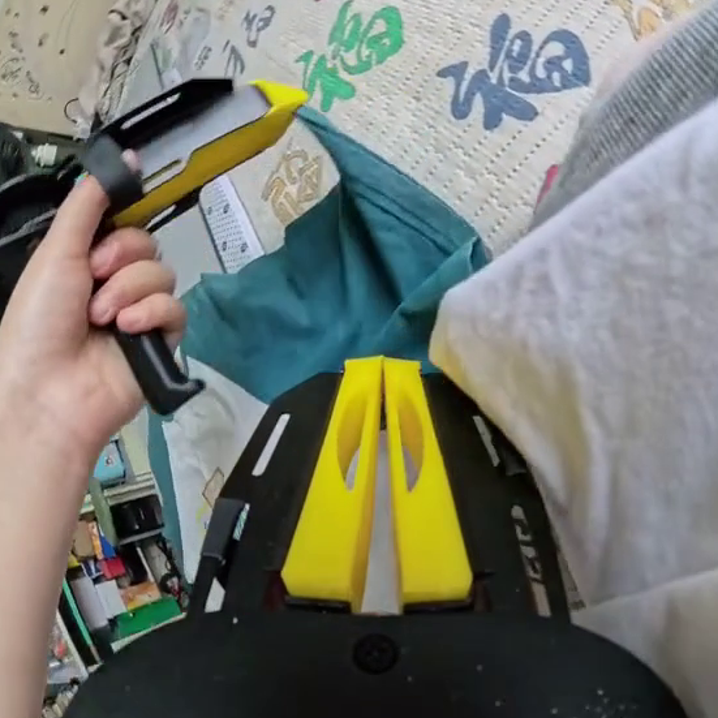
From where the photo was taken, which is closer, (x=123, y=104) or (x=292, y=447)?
(x=292, y=447)

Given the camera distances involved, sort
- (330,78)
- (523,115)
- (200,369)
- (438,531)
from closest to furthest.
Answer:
(438,531) → (523,115) → (330,78) → (200,369)

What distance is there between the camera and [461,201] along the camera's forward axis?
231mm

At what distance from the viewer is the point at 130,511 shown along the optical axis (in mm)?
2075

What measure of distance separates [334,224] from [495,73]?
0.172m

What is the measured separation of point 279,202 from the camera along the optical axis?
1.217 feet

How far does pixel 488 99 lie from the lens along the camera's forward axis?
0.678 ft

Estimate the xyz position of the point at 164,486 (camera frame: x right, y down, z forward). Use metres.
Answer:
(-0.386, 0.246, 0.639)

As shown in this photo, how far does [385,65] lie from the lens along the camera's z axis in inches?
10.21

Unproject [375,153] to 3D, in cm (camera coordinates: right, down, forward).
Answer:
(1.2, -16.8, 27.3)

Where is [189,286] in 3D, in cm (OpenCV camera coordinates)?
(-25.1, -10.8, 50.5)

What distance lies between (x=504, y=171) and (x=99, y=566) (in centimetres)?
320.0

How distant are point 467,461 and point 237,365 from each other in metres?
0.360

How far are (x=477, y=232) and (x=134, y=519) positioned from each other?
269.0cm

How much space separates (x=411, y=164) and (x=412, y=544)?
265mm

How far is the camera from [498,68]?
0.199 metres

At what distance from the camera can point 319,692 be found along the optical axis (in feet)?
0.124

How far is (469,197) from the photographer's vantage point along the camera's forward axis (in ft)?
0.745

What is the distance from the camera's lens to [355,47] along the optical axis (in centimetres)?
27.8

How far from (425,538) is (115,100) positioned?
63.86 inches

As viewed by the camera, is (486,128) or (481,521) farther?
(486,128)

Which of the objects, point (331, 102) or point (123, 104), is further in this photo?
point (123, 104)

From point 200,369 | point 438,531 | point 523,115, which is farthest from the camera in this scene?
point 200,369
